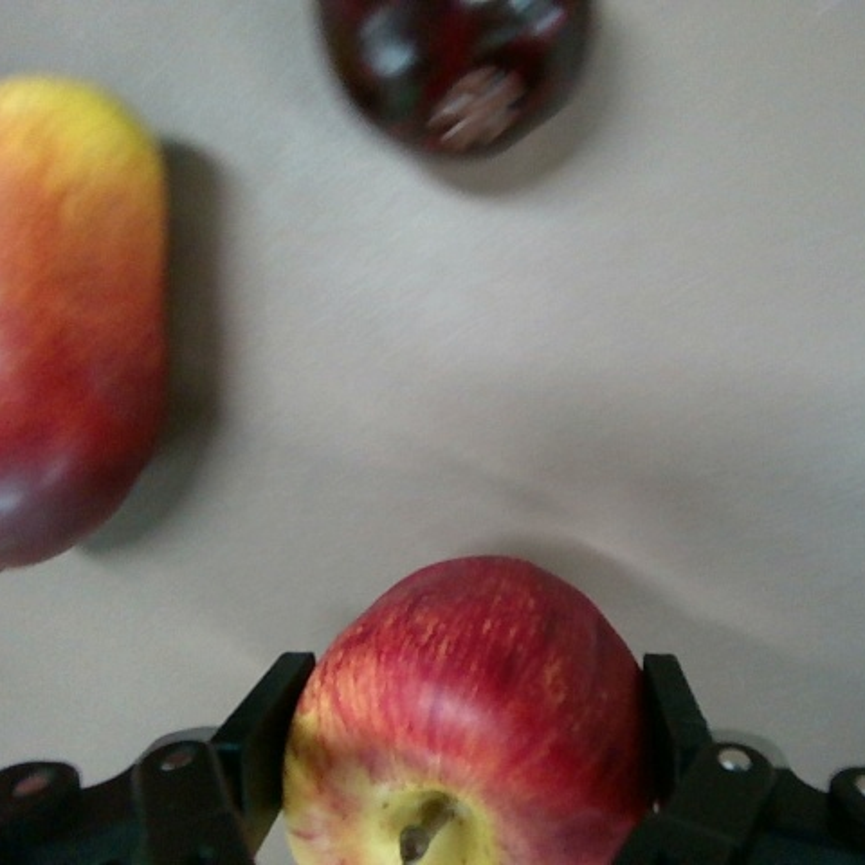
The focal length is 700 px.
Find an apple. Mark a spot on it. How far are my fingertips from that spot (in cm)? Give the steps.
Where the fingertips would meet: at (477, 704), depth ~ 16.4 cm
Apple: at (469, 728), depth ~ 10.9 cm
Forward = object depth - fingertip depth = 10.9 - 16.4 = -5.5 cm
Right of the fingertips ~ 0.2 cm
Down from the fingertips ~ -1.7 cm
Total distance = sqrt(forward**2 + right**2 + down**2) = sqrt((-5.5)**2 + 0.2**2 + (-1.7)**2) = 5.8 cm
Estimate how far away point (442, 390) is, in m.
0.196
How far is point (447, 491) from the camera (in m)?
0.200
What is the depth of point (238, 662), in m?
0.213
